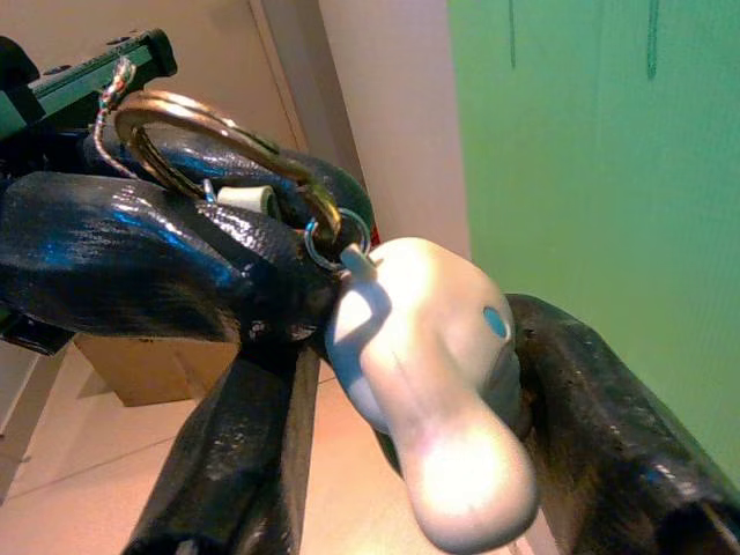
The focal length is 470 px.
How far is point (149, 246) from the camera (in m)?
0.07
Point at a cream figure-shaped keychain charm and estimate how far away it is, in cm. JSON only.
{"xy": [420, 340], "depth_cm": 6.4}
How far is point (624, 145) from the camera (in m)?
0.22
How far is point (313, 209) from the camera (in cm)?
7.3
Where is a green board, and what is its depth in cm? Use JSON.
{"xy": [599, 106], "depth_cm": 22.6}
